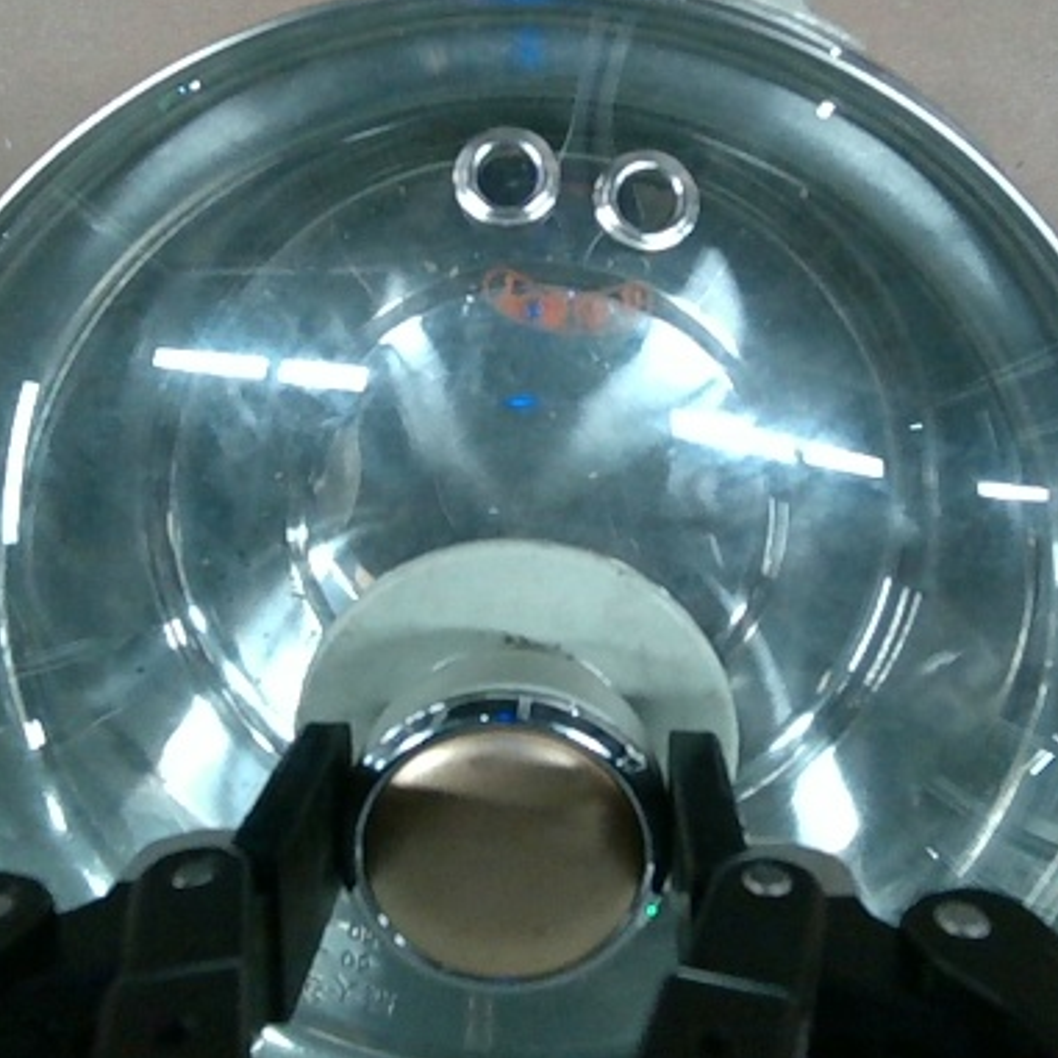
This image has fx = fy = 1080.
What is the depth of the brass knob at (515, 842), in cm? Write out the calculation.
True size ≈ 3.5 cm
Edge pixels: (400, 935), (609, 768)
Size in the image = √((609 − 400)² + (935 − 768)²) = 268 px
Depth = focal length × true size ÷ size in the image = 1080 × 3.5 ÷ 268 = 14.1 cm
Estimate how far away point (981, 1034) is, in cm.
9.7
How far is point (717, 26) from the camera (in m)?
0.155
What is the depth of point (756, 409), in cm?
18.5
